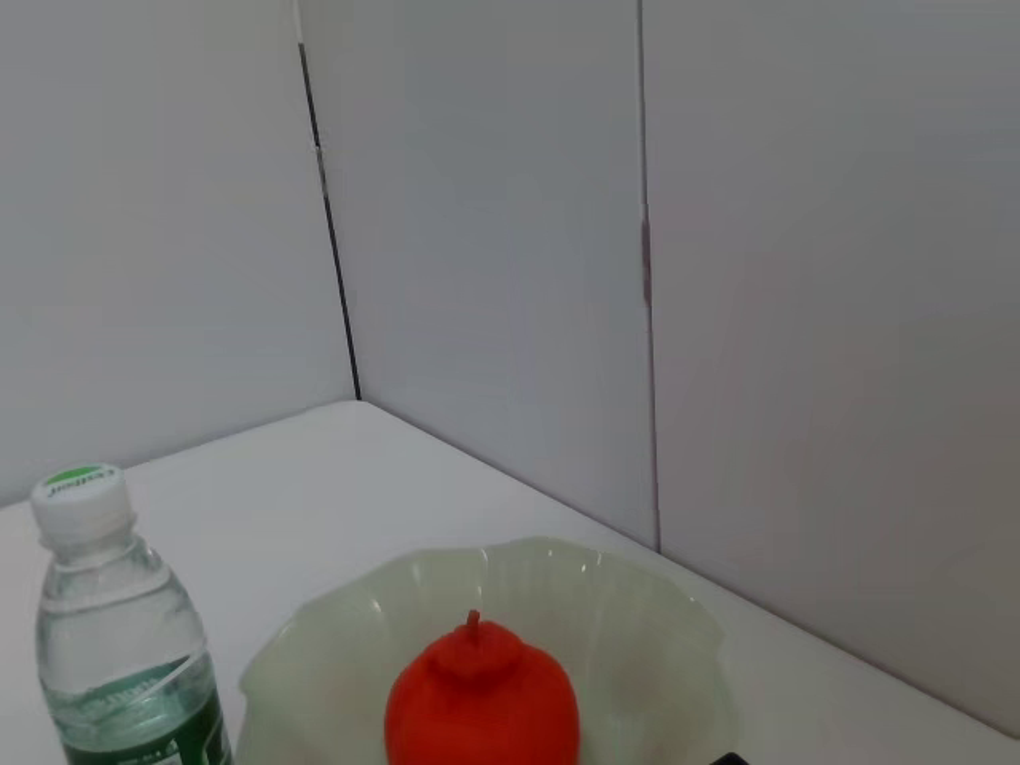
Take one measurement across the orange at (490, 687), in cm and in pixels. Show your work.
Real span: about 7.7 cm
Opposite edges: (392, 687), (571, 687)
Apparent span = 571 - 392 = 179 px
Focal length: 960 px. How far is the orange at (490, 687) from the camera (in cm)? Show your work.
Distance = focal length * real span / apparent span = 960 * 7.7 / 179 = 41.3 cm
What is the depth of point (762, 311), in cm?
48.0
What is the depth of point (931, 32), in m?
0.373
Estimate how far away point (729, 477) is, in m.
0.535
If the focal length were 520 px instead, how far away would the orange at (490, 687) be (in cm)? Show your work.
Distance = focal length * real span / apparent span = 520 * 7.7 / 179 = 22.4 cm
